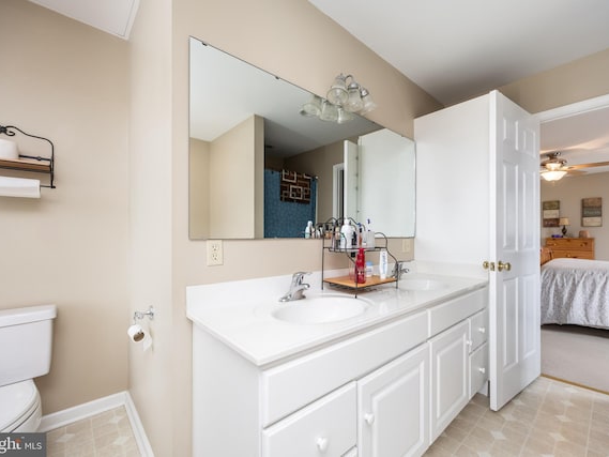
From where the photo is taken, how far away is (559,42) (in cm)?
184

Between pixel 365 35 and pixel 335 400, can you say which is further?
pixel 365 35

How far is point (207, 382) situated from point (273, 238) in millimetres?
673

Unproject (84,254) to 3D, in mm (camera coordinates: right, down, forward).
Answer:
(-1335, 156, 1778)

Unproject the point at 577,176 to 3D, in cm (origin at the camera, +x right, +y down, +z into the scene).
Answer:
(580, -111, 582)

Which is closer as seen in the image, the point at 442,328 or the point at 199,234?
the point at 199,234

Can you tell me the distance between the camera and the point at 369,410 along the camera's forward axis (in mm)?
1047

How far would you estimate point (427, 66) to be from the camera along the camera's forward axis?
84.8 inches

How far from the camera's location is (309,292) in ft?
5.03

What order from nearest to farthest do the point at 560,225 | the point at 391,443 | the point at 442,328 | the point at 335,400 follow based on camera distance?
the point at 335,400, the point at 391,443, the point at 442,328, the point at 560,225

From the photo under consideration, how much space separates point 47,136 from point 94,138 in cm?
22

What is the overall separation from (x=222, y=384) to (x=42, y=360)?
3.95 feet

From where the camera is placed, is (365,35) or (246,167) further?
(365,35)

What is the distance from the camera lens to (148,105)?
1462 mm

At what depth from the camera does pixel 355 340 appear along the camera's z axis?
1000 mm

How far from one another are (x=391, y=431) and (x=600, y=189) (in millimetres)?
7462

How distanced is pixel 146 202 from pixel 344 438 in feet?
4.53

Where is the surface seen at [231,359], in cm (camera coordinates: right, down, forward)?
(-24, 43, 94)

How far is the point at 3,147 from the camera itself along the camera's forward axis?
148 centimetres

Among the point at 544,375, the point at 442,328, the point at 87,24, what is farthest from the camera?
the point at 544,375

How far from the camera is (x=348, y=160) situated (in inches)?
70.8

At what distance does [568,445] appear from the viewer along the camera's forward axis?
149cm

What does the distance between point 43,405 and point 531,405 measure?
9.92 feet
